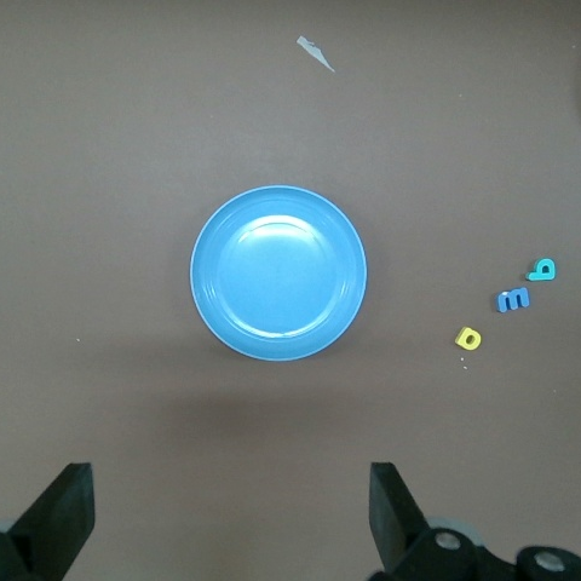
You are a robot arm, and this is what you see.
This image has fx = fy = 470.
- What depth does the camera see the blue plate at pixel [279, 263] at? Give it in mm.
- 543 mm
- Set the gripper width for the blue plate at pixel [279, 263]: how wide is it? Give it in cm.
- 19.7 cm
